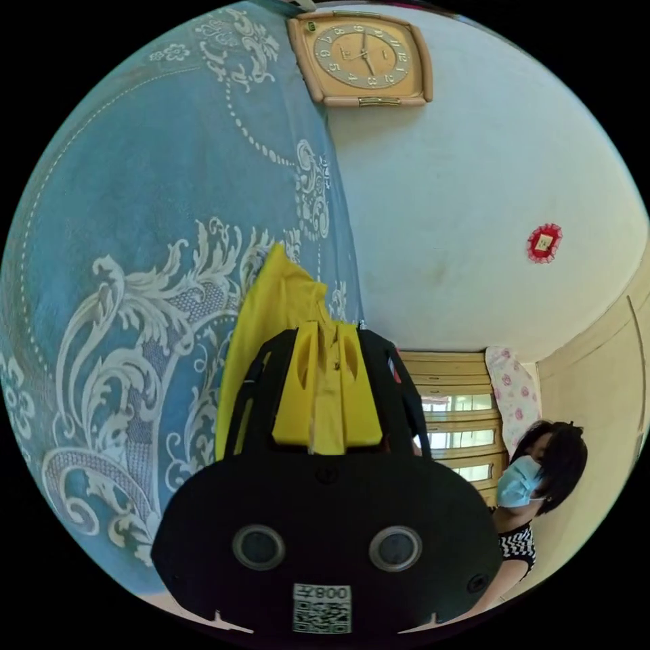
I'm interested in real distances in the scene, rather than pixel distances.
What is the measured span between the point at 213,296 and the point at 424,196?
813 millimetres

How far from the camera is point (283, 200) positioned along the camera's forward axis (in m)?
0.234

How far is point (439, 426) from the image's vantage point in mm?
1474

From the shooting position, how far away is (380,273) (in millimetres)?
1014

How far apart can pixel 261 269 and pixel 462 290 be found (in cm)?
122.8

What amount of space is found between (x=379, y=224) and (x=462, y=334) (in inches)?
51.76

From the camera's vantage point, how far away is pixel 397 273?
99.4 cm

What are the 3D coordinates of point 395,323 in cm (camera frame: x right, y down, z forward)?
(54.7, -5.1, 146.2)

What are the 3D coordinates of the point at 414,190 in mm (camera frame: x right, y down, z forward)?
(335, -533, 566)

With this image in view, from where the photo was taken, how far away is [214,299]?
0.457 feet

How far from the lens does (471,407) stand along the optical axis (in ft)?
4.720

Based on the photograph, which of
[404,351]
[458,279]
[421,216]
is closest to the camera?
[421,216]

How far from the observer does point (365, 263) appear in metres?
0.962

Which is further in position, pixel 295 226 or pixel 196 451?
pixel 295 226

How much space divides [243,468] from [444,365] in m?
2.074

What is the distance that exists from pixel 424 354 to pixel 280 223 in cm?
196.5

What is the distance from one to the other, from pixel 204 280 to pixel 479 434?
7.349 feet

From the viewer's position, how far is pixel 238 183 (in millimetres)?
145

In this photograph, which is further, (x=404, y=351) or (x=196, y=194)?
(x=404, y=351)

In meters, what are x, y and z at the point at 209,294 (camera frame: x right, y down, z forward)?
(-0.095, -0.029, 0.134)

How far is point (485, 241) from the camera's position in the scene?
25.88 inches

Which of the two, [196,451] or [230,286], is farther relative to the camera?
[230,286]

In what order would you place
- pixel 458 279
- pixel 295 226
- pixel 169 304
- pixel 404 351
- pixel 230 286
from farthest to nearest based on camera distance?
pixel 404 351 > pixel 458 279 > pixel 295 226 > pixel 230 286 > pixel 169 304
